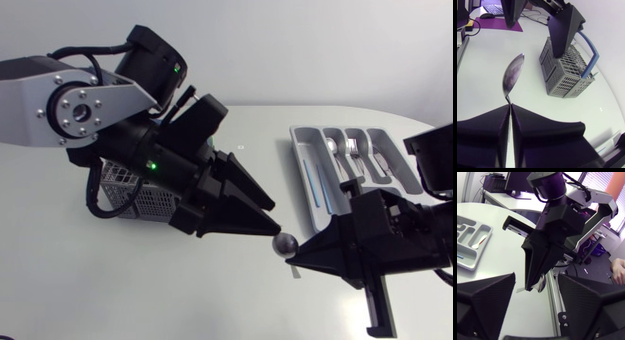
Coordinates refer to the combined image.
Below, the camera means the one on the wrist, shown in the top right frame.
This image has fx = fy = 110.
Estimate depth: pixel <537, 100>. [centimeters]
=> around 34.8 centimeters
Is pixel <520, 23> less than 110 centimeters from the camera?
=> yep
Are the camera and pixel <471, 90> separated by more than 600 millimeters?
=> nope
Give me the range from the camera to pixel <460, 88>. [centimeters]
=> around 25.6 centimeters
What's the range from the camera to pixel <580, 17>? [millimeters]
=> around 113 millimeters
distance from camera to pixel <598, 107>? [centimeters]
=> around 46.7 centimeters
